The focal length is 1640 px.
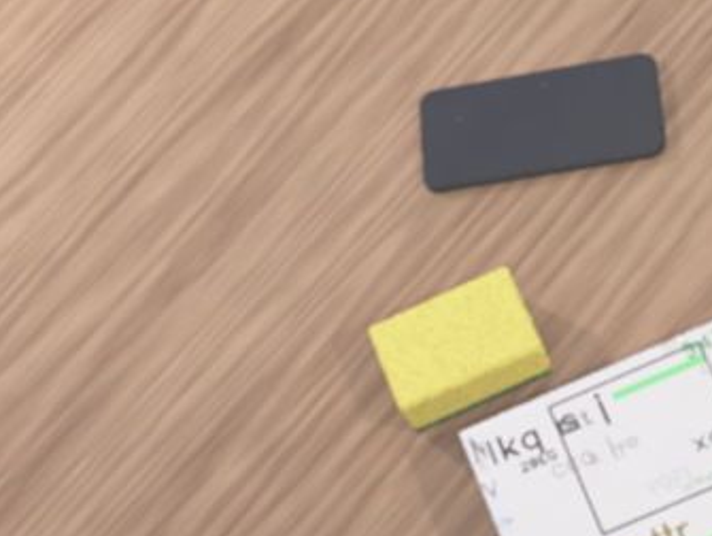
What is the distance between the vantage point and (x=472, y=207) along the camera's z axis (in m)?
1.002

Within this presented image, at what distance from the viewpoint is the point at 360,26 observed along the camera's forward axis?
1.087 m

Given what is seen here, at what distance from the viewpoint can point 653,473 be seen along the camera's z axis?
839 millimetres

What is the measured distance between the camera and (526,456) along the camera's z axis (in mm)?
863

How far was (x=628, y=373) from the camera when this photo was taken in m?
0.868

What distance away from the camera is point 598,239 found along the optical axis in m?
0.968

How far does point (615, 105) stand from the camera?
0.995 meters

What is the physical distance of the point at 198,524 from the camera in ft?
3.152

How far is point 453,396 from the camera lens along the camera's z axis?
3.019 ft
